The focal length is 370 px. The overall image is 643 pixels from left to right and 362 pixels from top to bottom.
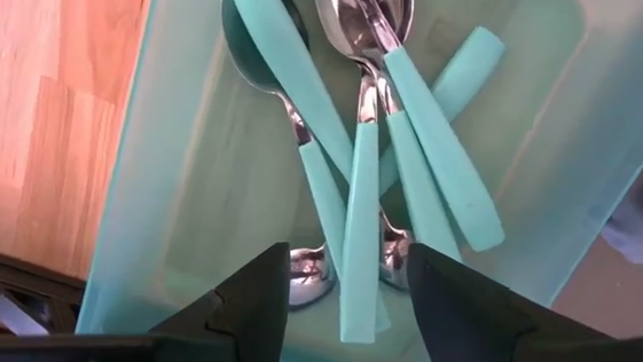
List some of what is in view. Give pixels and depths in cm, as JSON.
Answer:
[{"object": "pale green tray", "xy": [164, 166], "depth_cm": 20.5}]

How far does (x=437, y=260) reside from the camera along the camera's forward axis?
0.091 meters

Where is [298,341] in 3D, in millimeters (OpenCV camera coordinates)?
(-15, 107, 241)

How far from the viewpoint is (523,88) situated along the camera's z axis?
19.5cm

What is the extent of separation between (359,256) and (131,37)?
6.27 inches

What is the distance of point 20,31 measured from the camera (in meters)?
0.185

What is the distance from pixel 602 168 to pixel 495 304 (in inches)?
7.50

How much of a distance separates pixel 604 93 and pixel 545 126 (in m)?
0.033

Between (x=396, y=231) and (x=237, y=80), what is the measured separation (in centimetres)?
11.9

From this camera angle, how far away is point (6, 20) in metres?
0.184

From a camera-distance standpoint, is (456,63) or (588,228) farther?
(588,228)

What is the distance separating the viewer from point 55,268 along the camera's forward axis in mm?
223

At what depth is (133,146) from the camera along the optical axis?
0.202 metres

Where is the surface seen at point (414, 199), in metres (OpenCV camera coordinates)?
(0.046, 0.009, 0.184)

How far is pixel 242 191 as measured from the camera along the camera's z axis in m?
0.210

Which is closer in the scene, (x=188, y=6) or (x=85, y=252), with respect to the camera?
(x=188, y=6)

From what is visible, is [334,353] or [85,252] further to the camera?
[334,353]

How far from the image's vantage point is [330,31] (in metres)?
0.180
